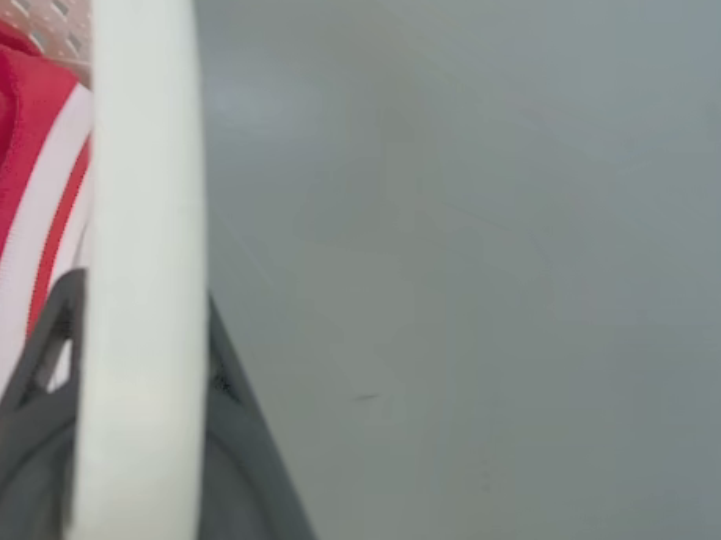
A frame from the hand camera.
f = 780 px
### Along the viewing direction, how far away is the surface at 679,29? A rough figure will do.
428 mm

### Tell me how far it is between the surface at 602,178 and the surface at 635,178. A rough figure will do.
15 mm

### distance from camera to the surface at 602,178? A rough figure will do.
414 mm

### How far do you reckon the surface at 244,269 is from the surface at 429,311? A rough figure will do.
88 mm

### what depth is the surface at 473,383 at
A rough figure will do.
394 mm

